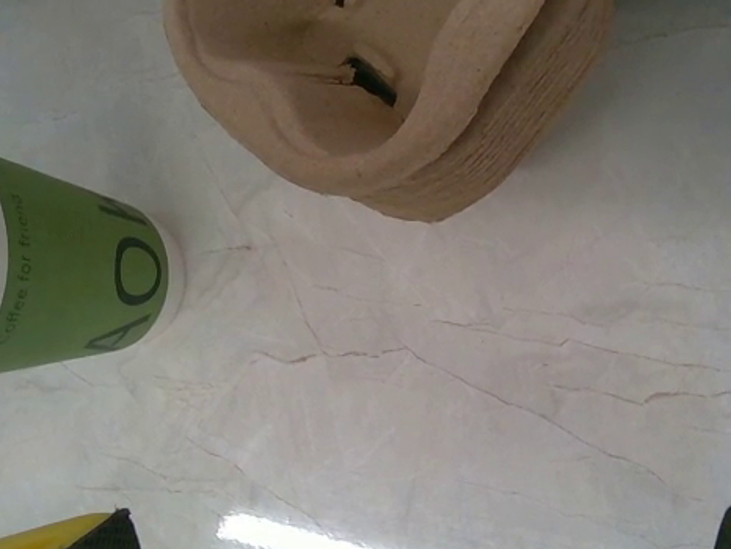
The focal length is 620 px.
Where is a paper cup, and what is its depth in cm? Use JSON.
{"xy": [44, 270], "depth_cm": 19.5}
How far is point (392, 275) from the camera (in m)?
0.245
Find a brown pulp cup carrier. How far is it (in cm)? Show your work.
Position in the image: (389, 66)
Edges: (185, 76), (582, 76)
Apparent size = 582 - 185 = 397 px
Real size: about 10.8 cm
Depth = focal length * real size / apparent size = 620 * 10.8 / 397 = 16.9 cm
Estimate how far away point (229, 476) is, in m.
0.268
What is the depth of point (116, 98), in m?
0.288
